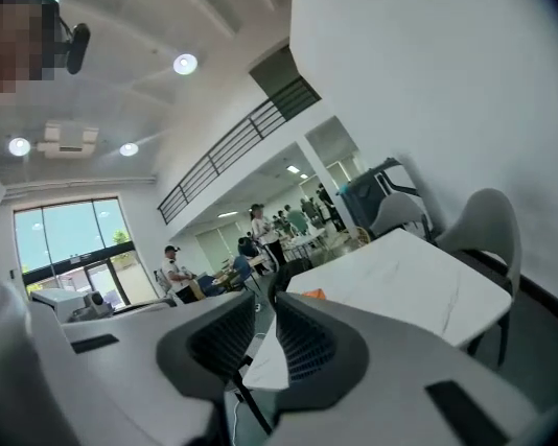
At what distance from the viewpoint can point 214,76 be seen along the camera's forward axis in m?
2.928

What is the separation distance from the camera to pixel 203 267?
5.243 metres

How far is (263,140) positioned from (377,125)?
2.227 metres

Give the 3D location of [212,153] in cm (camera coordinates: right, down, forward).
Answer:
(-169.0, -180.3, 361.6)

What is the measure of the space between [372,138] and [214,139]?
137.18 inches

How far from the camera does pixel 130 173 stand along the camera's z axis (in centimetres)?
394.9

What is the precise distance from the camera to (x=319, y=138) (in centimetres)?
308.8

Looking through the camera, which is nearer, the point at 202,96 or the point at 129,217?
the point at 202,96

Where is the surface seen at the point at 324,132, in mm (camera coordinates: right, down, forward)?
(950, -1846, 2895)

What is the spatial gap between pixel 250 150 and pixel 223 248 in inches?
150.99

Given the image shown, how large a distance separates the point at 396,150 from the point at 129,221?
6.362 meters

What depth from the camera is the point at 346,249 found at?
2880 millimetres

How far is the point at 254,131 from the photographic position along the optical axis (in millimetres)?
3136

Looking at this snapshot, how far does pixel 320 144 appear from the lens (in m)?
3.419

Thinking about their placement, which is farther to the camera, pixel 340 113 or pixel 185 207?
pixel 185 207

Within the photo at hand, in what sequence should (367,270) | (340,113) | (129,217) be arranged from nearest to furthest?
(367,270), (340,113), (129,217)

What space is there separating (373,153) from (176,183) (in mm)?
5109

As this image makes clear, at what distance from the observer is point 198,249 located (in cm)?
535.4

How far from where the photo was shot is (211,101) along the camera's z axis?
10.693ft

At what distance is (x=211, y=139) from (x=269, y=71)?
2.167m

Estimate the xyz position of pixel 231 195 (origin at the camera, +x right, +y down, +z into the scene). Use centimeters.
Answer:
(-125.7, -72.1, 400.5)

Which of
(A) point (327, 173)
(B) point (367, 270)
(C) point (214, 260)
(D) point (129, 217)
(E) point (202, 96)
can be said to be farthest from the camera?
(C) point (214, 260)

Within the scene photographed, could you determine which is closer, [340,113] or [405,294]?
[405,294]
